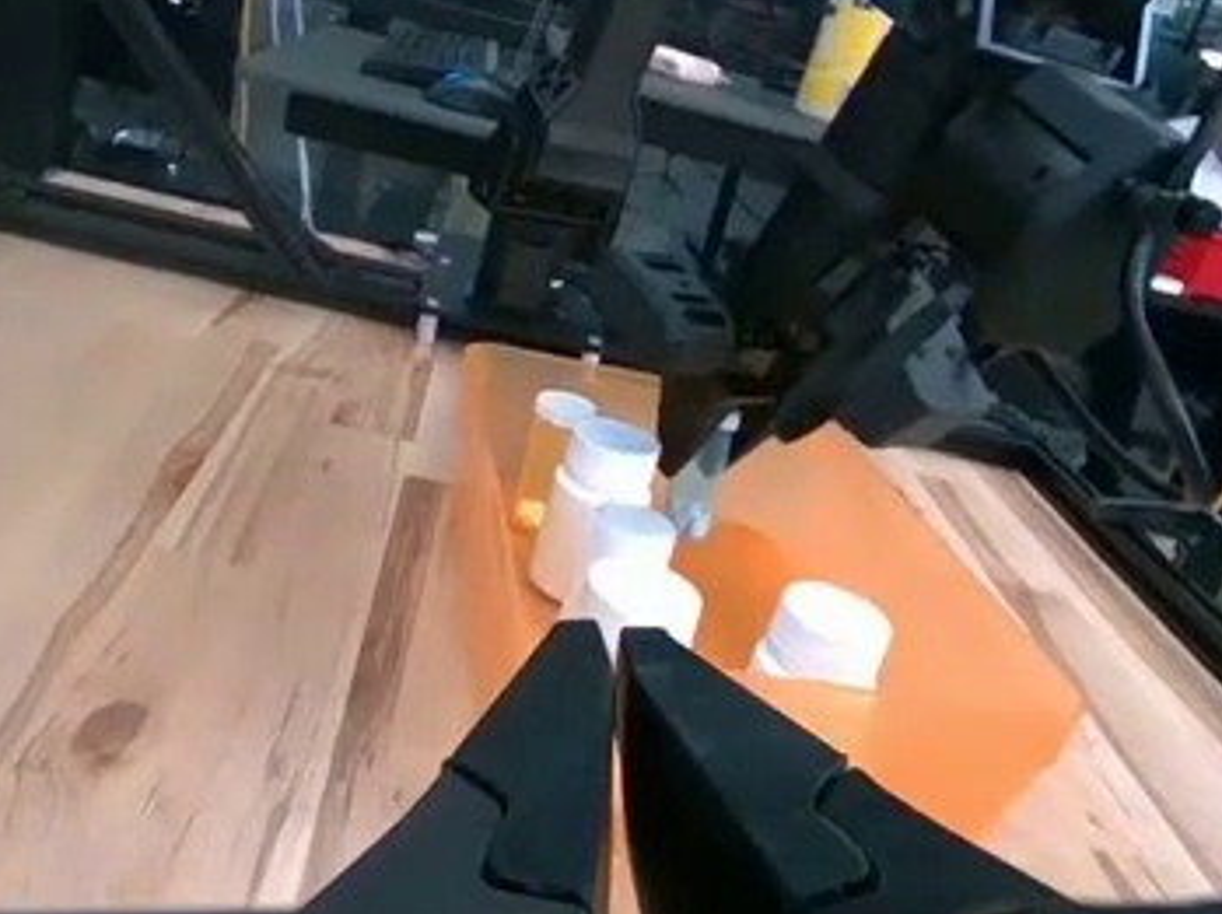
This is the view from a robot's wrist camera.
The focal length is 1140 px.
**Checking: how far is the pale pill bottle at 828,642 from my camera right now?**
About 34.4cm.

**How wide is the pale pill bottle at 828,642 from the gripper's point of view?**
About 3.8cm.

